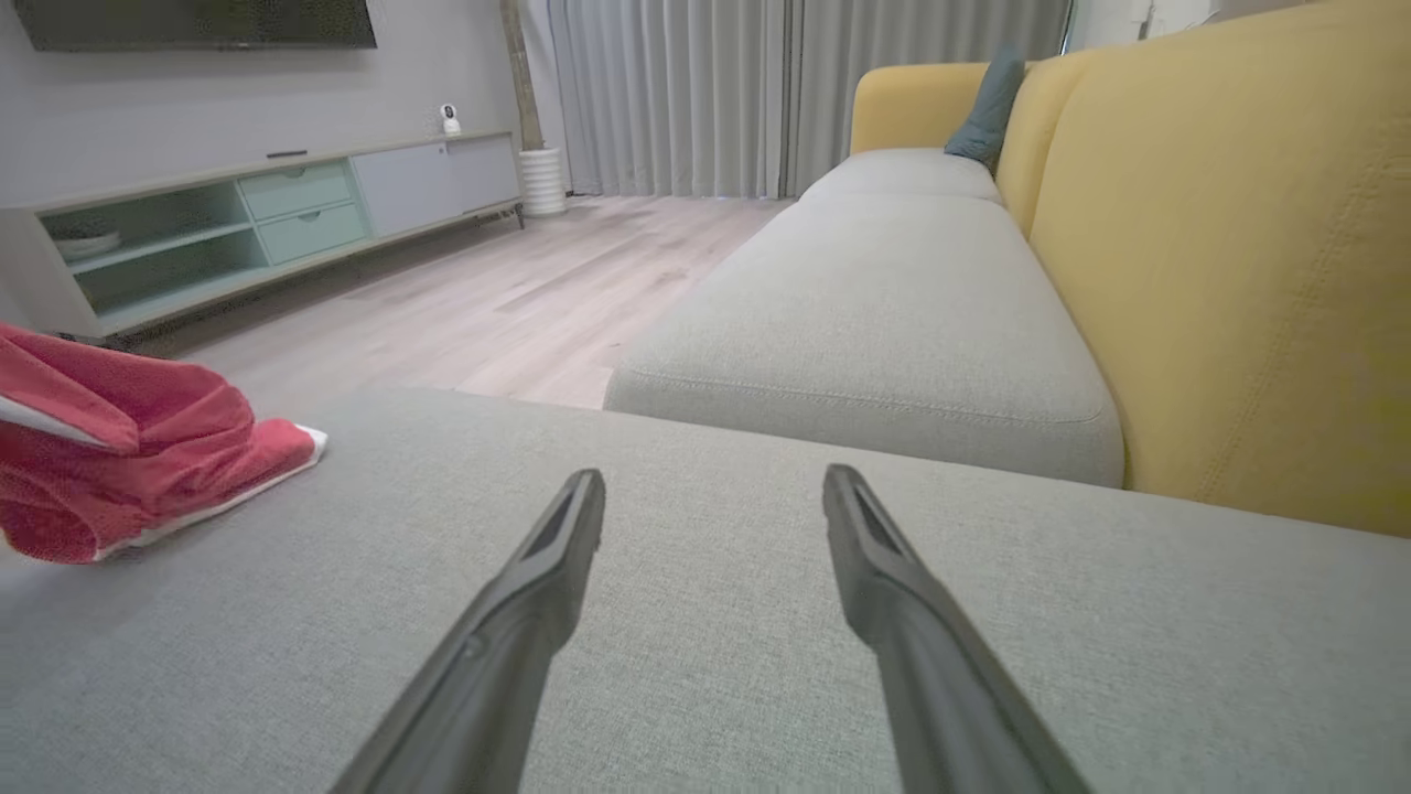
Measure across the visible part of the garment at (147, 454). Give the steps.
Real size: about 12.6 cm
Endpoints: (128, 547), (168, 361)
Size in the image = sqrt((168 - 128)^2 + (547 - 361)^2) = 190 px
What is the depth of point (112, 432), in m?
0.30
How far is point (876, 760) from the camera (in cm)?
20.6
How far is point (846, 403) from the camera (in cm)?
55.8
